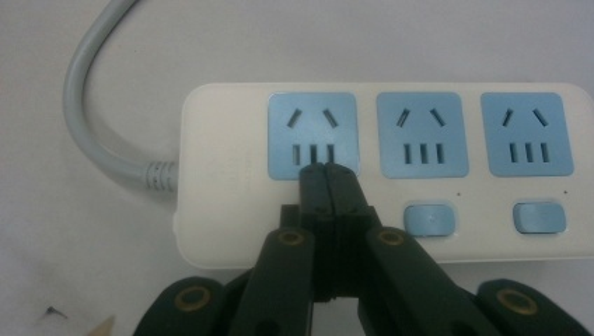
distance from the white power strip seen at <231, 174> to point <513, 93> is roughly 0.11 m
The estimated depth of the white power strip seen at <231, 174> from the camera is 0.11 m.
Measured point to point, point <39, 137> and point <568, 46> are 0.27 m apart.
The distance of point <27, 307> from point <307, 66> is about 0.16 m.
